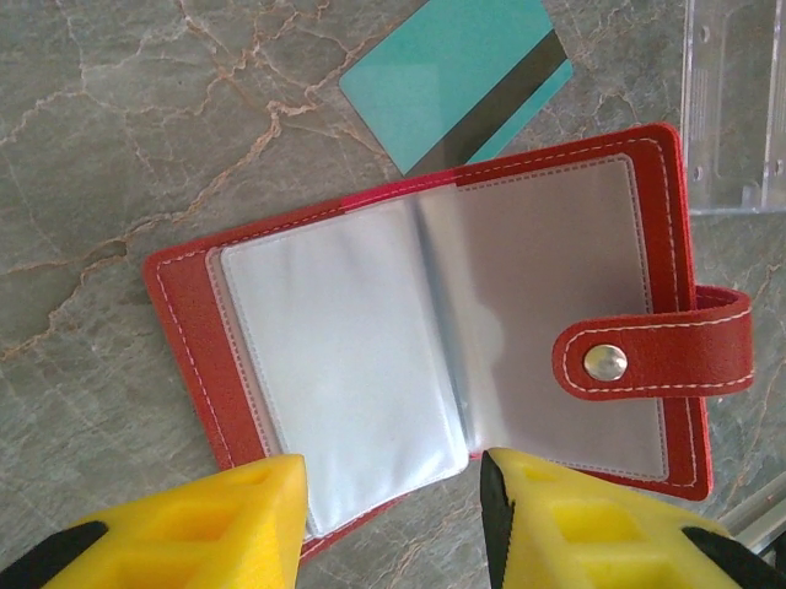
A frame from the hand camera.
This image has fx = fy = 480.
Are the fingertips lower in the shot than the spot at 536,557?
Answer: no
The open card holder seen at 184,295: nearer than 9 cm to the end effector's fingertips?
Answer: yes
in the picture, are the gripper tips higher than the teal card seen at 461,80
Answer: no
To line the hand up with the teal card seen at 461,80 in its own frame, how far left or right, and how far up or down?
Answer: right by 2.2 cm / up by 6.7 cm
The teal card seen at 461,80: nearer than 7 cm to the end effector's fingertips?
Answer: no
